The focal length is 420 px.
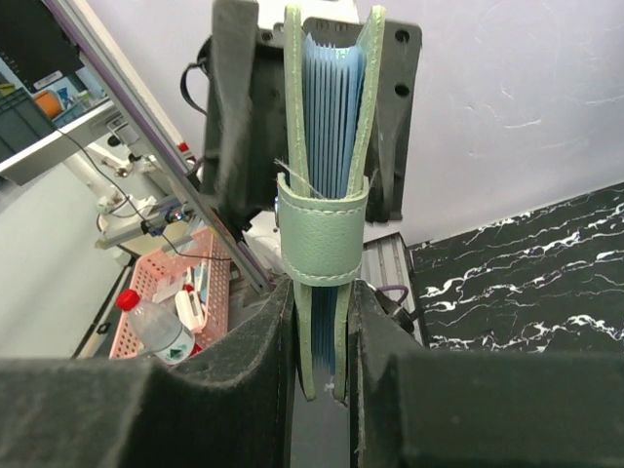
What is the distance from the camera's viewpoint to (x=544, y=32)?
59.7cm

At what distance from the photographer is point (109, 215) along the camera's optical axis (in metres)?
1.361

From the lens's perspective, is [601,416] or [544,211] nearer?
[601,416]

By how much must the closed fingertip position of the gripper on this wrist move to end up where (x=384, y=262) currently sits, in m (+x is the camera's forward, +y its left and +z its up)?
(0.647, -0.135, -0.036)

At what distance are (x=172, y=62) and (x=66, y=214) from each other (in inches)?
94.03

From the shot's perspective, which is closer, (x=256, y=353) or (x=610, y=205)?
(x=256, y=353)

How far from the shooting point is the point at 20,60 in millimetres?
762

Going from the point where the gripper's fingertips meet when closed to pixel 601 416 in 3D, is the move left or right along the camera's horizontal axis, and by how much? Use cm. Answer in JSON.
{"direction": "right", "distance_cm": 1.6}

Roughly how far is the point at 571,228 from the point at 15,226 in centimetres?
263.7

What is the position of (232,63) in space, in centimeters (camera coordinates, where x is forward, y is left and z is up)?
(18.4, 3.4, 7.3)

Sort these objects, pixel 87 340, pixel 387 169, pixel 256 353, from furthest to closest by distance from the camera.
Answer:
1. pixel 87 340
2. pixel 387 169
3. pixel 256 353

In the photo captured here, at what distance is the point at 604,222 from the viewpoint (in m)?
0.631

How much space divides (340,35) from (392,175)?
0.096 m

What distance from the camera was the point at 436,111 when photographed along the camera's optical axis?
678mm

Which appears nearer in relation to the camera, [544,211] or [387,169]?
[387,169]

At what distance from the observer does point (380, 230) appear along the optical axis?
841 millimetres

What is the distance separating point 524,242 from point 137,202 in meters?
1.165

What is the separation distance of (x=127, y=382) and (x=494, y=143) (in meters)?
0.767

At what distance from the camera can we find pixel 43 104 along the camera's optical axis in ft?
9.319

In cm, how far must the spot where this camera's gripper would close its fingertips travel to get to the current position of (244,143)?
6.5

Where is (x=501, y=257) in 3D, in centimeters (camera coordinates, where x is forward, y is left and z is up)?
(67.4, -31.4, -3.9)

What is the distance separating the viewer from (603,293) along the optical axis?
54.4cm

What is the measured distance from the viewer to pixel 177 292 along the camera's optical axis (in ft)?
3.084

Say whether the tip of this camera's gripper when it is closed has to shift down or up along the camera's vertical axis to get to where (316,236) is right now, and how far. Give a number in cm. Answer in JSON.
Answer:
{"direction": "up", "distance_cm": 1.9}

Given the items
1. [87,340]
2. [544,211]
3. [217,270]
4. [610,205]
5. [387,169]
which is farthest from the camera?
[87,340]

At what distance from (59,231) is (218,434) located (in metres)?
2.946

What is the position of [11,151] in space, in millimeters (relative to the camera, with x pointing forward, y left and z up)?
(2506, 1683, 462)
